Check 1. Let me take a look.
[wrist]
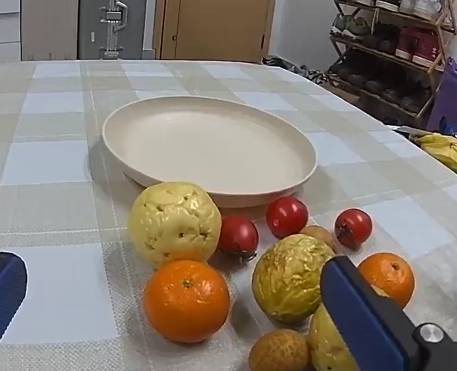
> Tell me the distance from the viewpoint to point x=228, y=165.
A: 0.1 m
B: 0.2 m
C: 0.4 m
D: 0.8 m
C
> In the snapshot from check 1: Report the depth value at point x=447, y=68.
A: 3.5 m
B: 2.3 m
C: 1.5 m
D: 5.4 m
C
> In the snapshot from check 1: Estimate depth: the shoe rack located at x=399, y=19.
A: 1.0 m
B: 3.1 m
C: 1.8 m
C
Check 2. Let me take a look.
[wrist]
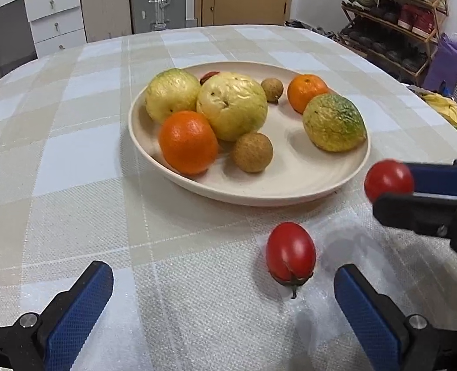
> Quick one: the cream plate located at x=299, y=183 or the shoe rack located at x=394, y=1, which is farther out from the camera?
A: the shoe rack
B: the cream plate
A
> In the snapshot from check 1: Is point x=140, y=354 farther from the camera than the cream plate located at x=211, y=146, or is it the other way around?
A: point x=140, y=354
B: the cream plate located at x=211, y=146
B
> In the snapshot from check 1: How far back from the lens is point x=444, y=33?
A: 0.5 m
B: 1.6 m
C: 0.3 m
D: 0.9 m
B
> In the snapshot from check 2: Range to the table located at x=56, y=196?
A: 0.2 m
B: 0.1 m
A
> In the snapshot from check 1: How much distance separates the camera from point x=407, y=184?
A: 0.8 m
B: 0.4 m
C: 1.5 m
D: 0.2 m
B
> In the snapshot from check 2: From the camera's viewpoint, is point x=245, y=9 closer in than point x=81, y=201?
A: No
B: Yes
A
